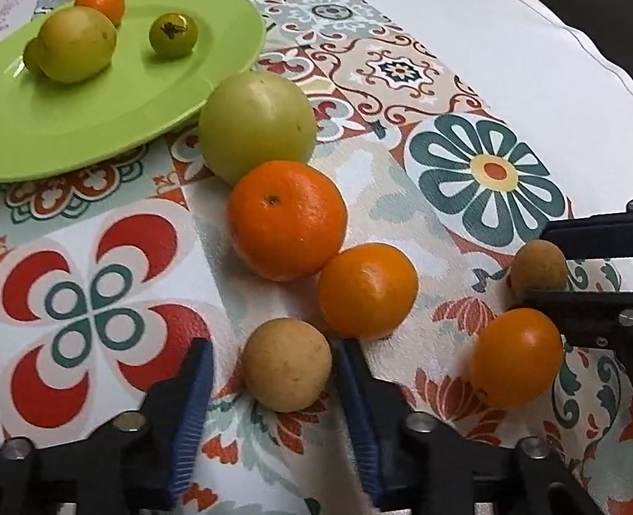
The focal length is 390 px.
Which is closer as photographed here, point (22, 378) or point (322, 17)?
point (22, 378)

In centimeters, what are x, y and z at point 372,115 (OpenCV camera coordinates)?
(3.1, -7.5, 20.0)

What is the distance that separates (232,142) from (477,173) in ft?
0.408

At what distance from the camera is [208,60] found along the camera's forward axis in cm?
19.6

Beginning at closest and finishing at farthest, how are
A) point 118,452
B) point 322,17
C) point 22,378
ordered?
point 118,452
point 22,378
point 322,17

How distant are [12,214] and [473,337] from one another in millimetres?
213

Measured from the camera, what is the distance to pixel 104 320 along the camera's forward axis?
130mm

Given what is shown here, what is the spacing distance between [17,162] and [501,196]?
23.7 centimetres

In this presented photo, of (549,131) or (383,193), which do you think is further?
(549,131)

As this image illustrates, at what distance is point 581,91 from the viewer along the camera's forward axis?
26.3 centimetres

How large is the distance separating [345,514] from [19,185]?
206 millimetres

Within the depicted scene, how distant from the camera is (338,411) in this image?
124mm

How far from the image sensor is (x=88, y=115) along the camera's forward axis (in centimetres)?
17.6

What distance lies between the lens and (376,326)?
12.0 centimetres

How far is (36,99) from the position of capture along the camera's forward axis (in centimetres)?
18.2

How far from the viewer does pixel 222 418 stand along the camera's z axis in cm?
11.9

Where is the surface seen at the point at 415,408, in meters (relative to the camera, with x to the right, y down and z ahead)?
(0.035, 0.052, 0.127)

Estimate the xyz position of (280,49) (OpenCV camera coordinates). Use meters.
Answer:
(-0.021, -0.134, 0.227)

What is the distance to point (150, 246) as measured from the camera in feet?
0.482

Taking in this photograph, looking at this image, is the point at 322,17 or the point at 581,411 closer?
the point at 581,411

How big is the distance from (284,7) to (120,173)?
0.198 m

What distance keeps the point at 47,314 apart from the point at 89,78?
5.99 inches

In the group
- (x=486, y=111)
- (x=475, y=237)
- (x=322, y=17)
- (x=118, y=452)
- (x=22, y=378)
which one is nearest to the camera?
(x=118, y=452)
